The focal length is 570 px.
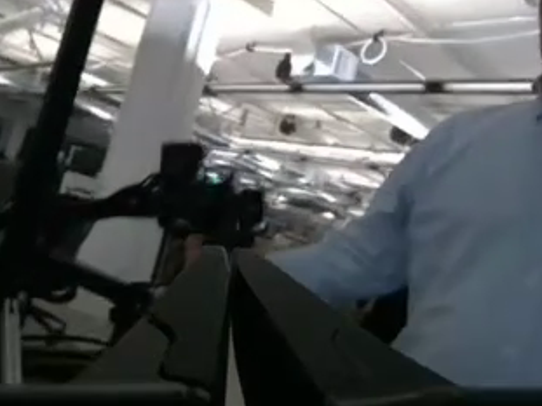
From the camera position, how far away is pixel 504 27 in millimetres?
3842

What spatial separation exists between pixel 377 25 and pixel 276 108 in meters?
1.147

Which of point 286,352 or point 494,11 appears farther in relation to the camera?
point 494,11

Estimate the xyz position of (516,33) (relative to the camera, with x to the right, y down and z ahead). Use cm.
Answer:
(156.8, -110.3, 388.8)

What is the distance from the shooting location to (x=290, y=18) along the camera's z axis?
13.421ft

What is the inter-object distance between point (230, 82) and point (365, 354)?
473.8 centimetres

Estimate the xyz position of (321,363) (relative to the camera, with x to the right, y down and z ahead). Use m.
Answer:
(0.005, 0.018, 0.065)

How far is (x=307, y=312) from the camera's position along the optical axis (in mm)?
79

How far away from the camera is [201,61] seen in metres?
3.297

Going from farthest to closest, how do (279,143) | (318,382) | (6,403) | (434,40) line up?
1. (279,143)
2. (434,40)
3. (318,382)
4. (6,403)

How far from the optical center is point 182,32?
3.280 metres

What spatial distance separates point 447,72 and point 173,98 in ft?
7.419

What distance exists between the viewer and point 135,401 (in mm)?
34

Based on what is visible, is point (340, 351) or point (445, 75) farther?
point (445, 75)

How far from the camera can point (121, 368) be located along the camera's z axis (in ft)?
0.197

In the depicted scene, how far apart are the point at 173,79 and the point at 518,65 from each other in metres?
2.515

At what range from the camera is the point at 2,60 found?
4.272 m

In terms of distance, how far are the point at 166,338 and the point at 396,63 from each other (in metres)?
4.602

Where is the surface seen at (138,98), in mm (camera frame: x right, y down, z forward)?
(-804, -632, 3316)

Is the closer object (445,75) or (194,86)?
(194,86)

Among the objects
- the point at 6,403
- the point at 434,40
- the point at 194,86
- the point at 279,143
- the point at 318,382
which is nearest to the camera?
the point at 6,403

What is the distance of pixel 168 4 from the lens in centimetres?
336.1

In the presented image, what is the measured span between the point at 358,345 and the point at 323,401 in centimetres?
1.2
